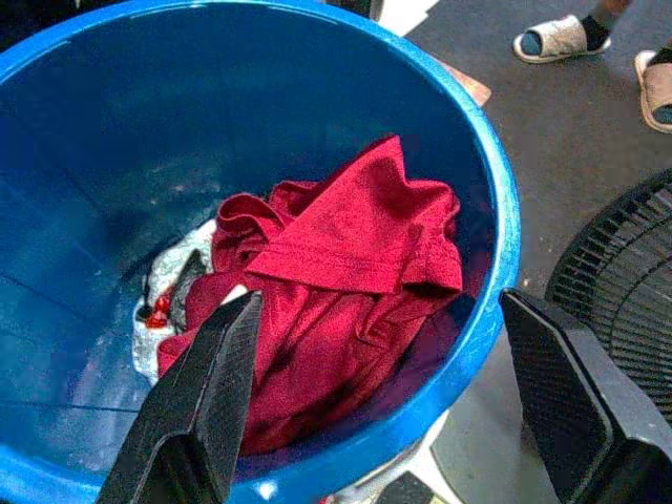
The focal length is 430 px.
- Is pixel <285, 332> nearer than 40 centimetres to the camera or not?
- yes
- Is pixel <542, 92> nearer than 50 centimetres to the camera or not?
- no
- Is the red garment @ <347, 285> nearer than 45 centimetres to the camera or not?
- yes
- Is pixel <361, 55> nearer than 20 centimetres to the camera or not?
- no
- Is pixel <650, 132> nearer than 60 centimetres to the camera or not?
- no
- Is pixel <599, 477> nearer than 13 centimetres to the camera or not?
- yes
